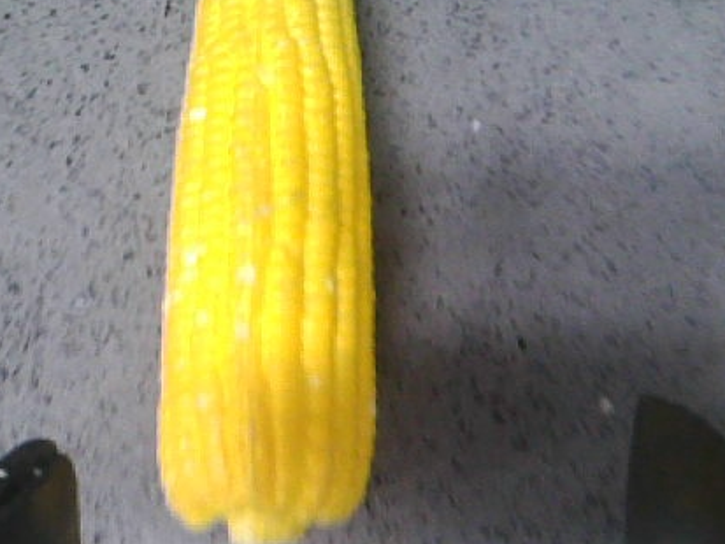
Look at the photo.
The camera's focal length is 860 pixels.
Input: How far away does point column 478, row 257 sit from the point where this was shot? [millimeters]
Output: 242
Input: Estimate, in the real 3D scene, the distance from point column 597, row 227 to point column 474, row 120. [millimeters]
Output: 46
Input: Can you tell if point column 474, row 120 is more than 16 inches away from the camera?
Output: no
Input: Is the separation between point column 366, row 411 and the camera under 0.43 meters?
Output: yes
